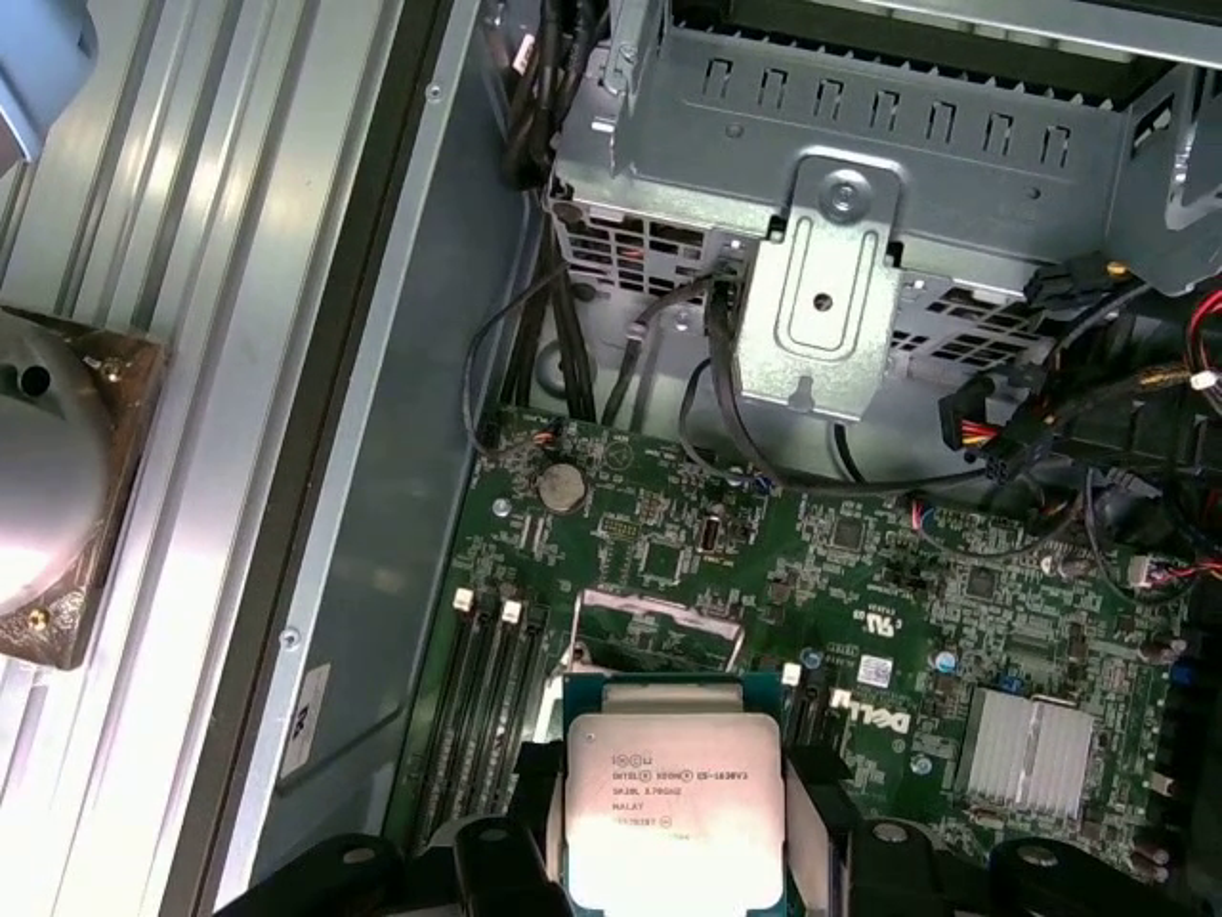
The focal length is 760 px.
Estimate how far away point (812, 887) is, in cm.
12.0
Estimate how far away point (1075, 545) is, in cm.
31.1
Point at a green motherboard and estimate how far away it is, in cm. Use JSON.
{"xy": [902, 644], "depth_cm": 31.4}
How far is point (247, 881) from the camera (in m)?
0.172
